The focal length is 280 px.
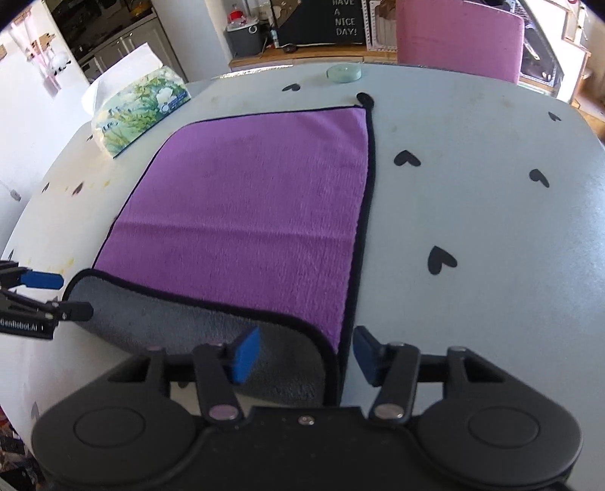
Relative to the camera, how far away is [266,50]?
1.663m

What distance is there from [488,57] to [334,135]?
1599mm

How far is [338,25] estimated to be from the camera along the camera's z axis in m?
1.352

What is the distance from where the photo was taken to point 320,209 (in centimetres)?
23.9

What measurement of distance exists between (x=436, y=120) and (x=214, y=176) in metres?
0.267

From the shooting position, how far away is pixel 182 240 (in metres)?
0.251

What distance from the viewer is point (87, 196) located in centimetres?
34.3

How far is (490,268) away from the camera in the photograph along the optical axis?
0.627ft

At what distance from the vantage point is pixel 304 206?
243 millimetres

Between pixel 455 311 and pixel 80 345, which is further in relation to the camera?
pixel 80 345

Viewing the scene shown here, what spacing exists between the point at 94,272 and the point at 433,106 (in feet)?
1.461

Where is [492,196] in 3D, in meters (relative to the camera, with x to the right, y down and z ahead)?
(0.175, -0.062, 0.221)

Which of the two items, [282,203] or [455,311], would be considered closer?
[455,311]

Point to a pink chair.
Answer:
(459, 42)

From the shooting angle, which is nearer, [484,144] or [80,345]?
[80,345]

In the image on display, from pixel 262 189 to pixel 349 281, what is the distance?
0.125 meters

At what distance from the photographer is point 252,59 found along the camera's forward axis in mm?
1652

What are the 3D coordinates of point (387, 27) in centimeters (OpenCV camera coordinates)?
(48.6, -144.5, 122.9)
